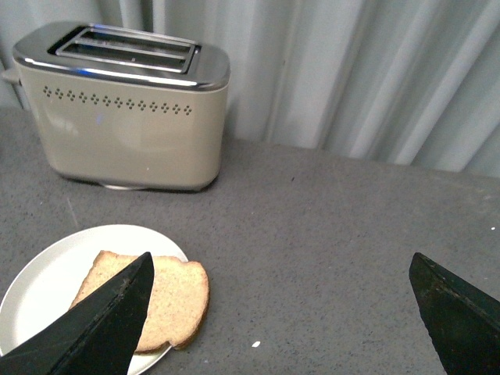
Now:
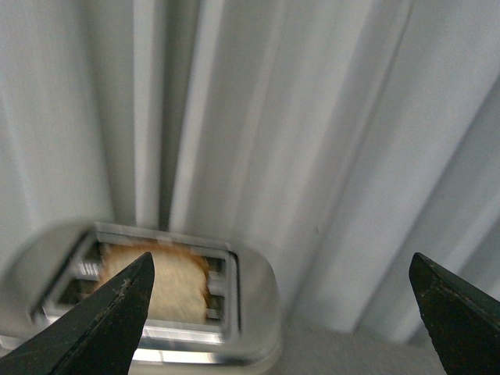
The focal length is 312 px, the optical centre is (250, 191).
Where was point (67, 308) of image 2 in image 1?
[72, 54]
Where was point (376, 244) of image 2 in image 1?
[327, 54]
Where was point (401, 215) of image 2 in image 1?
[343, 18]
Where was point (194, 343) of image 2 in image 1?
[160, 74]
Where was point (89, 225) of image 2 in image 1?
[85, 24]
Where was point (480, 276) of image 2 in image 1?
[423, 92]
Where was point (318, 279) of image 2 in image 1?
[285, 101]
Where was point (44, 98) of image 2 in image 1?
out of view
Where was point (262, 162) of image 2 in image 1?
out of view
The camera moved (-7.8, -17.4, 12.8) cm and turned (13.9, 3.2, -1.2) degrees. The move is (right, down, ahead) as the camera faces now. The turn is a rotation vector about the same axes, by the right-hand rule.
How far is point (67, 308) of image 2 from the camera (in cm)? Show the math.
Same point in image 1: (72, 54)
Lens distortion: small
Without the rotation = (72, 54) rotated by (-13.9, -3.2, 1.2) degrees = (65, 131)
Parallax in y = 131 - 308 = -177 px
Pixels from centre = 131 - 191 = -60 px
Depth = (focal length * move down - pixels from centre * move ahead) / parallax = (312 * (-17.4) - (-60) * 12.8) / (-177) = (-5428.8 - (-768)) / (-177) = -4660.8 / (-177) = 26.3 cm
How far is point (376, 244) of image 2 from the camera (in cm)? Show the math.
Same point in image 1: (327, 54)
Lens distortion: small
Without the rotation = (327, 54) rotated by (-13.9, -3.2, 1.2) degrees = (306, 139)
Parallax in y = 139 - 244 = -105 px
Pixels from centre = 139 - 191 = -52 px
Depth = (focal length * move down - pixels from centre * move ahead) / parallax = (312 * (-17.4) - (-52) * 12.8) / (-105) = (-5428.8 - (-665.6)) / (-105) = -4763.2 / (-105) = 45.4 cm
